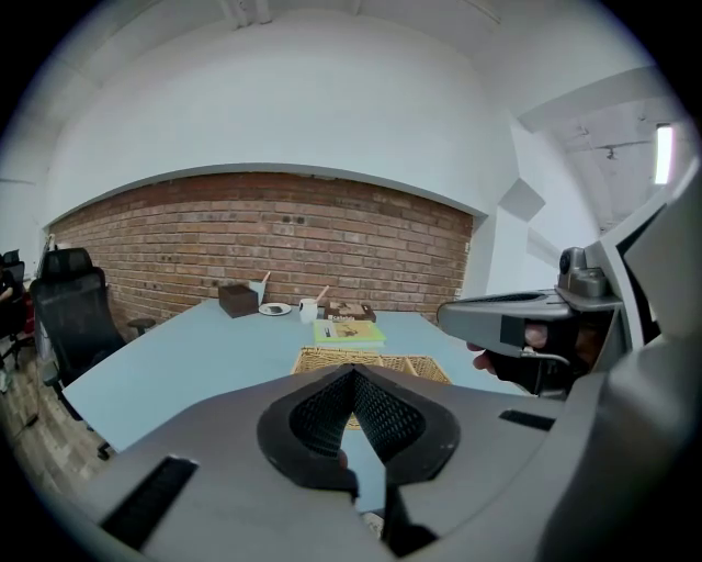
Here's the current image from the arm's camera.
<question>Now find how far the spot at (397, 348) is from the spot at (315, 141).
A: 1.31 m
B: 0.93 m</question>
<answer>B</answer>
<question>Quick one: depth of the spot at (313, 201)?
A: 0.77 m
B: 0.50 m</question>
<answer>A</answer>
<question>Does the holder located at (377, 360) sit beyond the 0.5 m mark from the camera?
A: No
B: Yes</question>
<answer>A</answer>
<question>I want the one farther from the camera, the spot at (416, 258) or the spot at (315, 141).
A: the spot at (416, 258)
B: the spot at (315, 141)</question>
<answer>A</answer>
